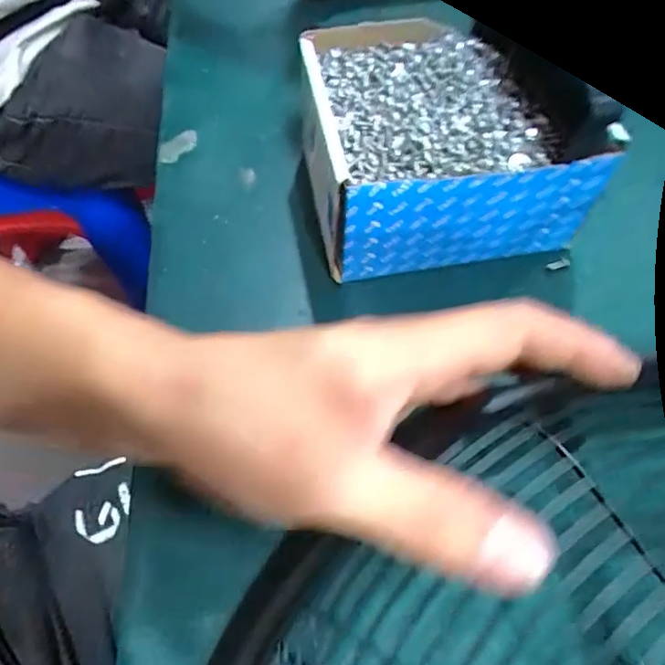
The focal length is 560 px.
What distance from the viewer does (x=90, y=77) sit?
505mm

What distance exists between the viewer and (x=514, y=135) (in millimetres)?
257

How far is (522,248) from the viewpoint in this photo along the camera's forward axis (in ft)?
0.97

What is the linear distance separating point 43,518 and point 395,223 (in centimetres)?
31.9

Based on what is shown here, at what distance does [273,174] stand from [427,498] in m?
0.23

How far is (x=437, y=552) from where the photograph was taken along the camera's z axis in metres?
0.15

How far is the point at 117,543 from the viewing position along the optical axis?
371 millimetres

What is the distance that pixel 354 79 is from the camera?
27.0 cm

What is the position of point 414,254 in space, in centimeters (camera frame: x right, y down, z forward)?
(4.1, -3.9, 28.0)

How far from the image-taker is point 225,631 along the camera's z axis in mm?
219

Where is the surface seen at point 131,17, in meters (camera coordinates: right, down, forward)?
(-0.214, -0.334, 0.593)

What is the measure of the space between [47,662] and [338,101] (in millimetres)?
351

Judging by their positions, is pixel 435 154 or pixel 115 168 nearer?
pixel 435 154

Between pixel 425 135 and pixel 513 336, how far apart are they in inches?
4.98

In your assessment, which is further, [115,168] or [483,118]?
[115,168]

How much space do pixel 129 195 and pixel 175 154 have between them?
338mm

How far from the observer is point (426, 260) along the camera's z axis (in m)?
0.29

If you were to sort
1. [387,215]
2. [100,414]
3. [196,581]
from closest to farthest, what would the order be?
[100,414] < [196,581] < [387,215]

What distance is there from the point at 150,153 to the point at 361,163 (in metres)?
0.40

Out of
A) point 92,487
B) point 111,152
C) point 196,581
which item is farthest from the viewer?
point 111,152

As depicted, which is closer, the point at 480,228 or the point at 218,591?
the point at 218,591

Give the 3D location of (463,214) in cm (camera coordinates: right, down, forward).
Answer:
(6.0, -5.4, 25.7)

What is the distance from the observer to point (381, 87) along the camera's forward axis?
0.884 ft
